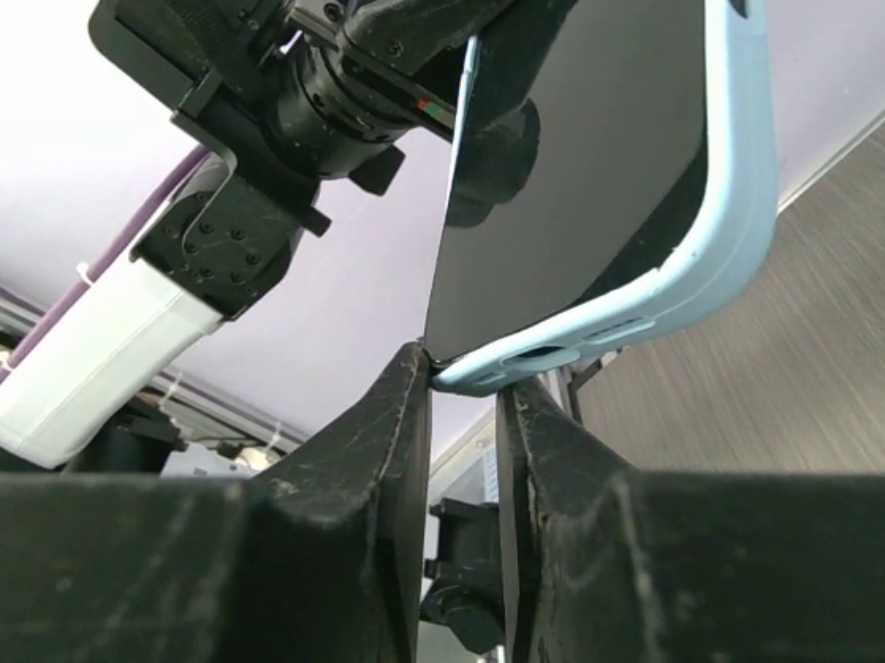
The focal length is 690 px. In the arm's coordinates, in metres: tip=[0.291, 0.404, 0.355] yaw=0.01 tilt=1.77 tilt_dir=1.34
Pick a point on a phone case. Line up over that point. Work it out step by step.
Phone case: pixel (686, 290)
Going straight down, the gripper lands: below the image
Offset right in the image ≈ 0.057 m
Offset up in the image ≈ -0.049 m (measured parallel to the ground, though from here the point appears above the landing spot)
Image right, in the arm's axes = (cos(yaw), sin(yaw)) = (cos(0.01), sin(0.01)) = (1.000, 0.010)
Image up, in the arm's axes = (-sin(yaw), cos(yaw)) = (-0.010, 1.000)
Move = offset right * image right + offset up * image up = 0.057 * (1.000, 0.010) + (-0.049) * (-0.010, 1.000) = (0.057, -0.048) m
Goal = tip + move = (0.291, 0.404) + (0.057, -0.048) = (0.348, 0.356) m
Distance to move = sqrt(0.057^2 + (-0.048)^2) = 0.075 m
Lined up to begin with (within 0.02 m)? 0.075 >= 0.02, so no
